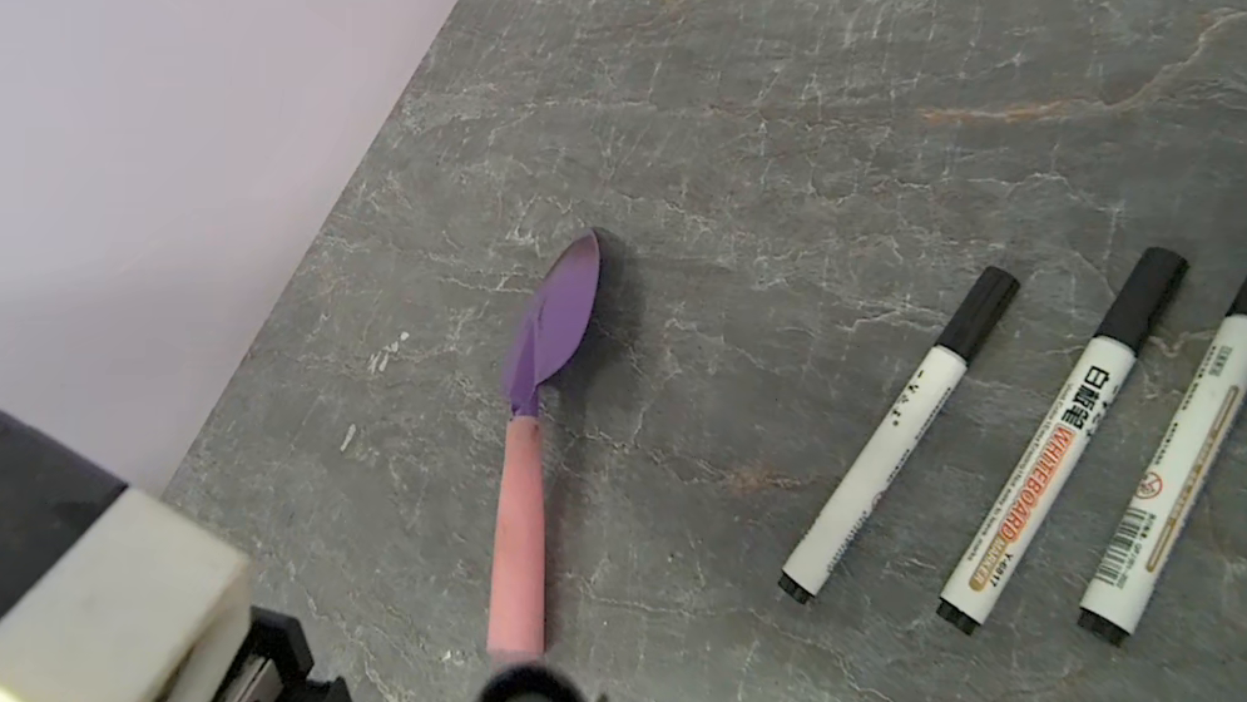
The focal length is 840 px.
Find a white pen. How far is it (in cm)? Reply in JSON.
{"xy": [936, 377], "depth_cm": 31.0}
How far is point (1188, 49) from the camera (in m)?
0.31
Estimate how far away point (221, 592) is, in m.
0.11
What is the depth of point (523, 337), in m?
0.43
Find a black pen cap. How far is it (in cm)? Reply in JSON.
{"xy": [1146, 295], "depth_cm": 28.2}
